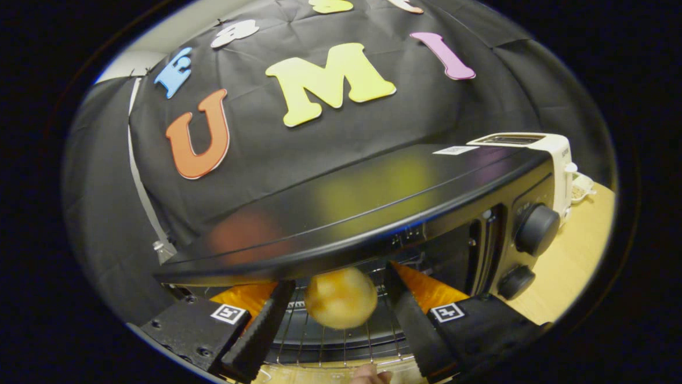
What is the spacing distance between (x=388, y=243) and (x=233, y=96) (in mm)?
682

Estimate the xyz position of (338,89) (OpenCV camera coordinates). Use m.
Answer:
(-0.007, -0.336, 0.469)

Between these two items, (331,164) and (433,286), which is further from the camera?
(331,164)

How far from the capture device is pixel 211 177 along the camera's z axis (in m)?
0.490

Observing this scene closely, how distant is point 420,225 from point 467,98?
0.657 m

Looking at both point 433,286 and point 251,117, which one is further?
point 251,117

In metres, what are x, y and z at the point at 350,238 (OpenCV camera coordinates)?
(0.003, 0.018, 0.062)

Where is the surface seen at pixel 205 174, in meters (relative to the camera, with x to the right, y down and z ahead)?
(-0.431, -0.069, 0.489)

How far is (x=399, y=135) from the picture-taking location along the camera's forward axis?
0.459 m

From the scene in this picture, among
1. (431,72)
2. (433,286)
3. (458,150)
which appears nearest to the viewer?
(433,286)

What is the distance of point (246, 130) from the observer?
48.2cm

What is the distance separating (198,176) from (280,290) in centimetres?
58.8

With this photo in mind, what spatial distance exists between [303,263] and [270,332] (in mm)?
65

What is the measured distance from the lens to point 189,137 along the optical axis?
0.482m

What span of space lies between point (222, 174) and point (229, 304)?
1.725 feet

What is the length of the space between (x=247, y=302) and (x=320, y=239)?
6.9 cm

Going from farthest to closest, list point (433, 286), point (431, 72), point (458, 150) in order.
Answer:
point (431, 72)
point (458, 150)
point (433, 286)

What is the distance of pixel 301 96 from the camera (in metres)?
0.476

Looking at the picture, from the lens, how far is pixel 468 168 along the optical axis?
0.271 ft

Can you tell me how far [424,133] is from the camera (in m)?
0.455

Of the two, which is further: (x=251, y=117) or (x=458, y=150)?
(x=251, y=117)

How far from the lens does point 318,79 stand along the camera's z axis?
472 millimetres

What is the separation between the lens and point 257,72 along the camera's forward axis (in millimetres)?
475
